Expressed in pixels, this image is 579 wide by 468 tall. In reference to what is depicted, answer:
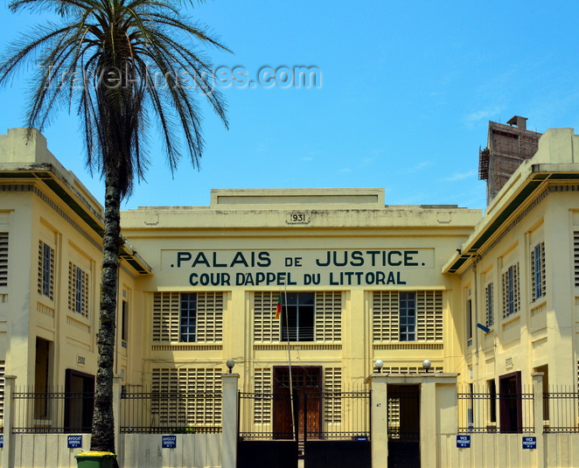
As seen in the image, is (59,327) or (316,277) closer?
(59,327)

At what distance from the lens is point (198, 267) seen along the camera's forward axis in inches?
1334

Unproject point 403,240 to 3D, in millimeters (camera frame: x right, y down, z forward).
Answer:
(4340, 233, 33805)

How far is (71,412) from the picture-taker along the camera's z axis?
25476 mm

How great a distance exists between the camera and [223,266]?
3385 centimetres

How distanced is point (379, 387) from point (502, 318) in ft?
24.2

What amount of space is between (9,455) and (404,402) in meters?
12.2

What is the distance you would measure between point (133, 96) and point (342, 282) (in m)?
16.3

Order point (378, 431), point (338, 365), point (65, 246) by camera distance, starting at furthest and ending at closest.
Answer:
point (338, 365) > point (65, 246) > point (378, 431)

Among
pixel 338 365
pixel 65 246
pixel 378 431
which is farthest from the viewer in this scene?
pixel 338 365

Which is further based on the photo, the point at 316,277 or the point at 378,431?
the point at 316,277

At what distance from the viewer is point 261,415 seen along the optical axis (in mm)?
32640

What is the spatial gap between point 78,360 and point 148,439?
251 inches

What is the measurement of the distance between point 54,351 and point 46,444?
416 cm

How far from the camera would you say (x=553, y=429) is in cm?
2026

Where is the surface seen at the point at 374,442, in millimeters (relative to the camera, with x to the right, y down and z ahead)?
(1988, 4854, 20740)

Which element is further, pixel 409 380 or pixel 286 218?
pixel 286 218

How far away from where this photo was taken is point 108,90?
18.8 meters

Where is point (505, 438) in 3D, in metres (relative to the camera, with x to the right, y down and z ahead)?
(4.92, 4.67, 20.28)

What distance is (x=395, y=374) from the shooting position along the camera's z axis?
21.2m

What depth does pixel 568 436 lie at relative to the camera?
19.9 m

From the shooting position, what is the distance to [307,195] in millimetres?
36214

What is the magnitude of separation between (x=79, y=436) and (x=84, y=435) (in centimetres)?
13
